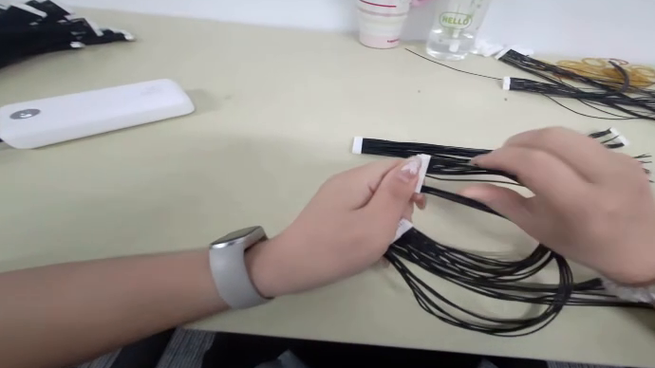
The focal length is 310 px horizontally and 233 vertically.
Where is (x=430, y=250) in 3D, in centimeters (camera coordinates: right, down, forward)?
(6.4, 5.4, 18.9)

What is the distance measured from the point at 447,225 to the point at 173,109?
327 mm

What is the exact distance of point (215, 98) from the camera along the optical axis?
15.95 inches

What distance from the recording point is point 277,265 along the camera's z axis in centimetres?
17.3

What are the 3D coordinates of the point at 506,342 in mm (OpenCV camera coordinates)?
(119, 140, 204)

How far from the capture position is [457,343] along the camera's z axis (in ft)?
0.684

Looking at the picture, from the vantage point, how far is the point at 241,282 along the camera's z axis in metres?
0.178

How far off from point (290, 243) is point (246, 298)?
0.044 m

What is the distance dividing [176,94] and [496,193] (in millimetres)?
355

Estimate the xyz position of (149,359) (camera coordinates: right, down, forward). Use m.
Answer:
(-0.155, 0.210, 0.347)

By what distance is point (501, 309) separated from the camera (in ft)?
0.666

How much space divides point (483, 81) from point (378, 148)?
259mm

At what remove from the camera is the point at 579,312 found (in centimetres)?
19.7

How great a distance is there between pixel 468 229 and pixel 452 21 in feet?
1.344

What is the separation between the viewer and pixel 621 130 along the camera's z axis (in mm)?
315

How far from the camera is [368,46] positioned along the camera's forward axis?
1.665 ft

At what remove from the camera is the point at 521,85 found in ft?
1.292
